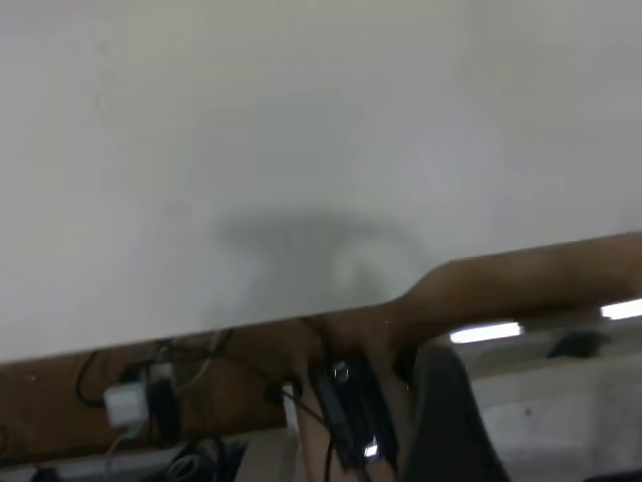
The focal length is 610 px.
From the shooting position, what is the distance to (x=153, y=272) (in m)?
0.496

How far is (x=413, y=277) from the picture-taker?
0.492 m

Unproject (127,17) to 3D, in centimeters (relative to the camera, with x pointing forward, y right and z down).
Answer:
(48.4, -15.6, -18.0)

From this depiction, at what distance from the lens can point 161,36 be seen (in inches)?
19.06

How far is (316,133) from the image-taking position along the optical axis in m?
0.487

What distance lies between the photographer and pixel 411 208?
48.9 cm

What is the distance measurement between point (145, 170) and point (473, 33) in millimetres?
278

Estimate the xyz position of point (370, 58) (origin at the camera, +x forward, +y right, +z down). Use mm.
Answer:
(482, 34, -148)

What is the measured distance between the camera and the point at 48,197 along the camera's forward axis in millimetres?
494

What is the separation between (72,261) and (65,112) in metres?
0.118

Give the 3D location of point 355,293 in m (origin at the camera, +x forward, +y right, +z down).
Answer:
(0.493, 0.023, 0.037)

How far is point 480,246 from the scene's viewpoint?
48.9 cm

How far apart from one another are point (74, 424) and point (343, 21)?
1.345m

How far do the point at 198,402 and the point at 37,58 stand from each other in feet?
3.666

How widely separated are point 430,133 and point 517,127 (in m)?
0.067

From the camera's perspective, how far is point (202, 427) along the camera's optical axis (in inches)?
58.40

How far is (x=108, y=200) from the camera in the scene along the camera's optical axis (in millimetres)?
493

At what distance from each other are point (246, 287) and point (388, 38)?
0.226 meters
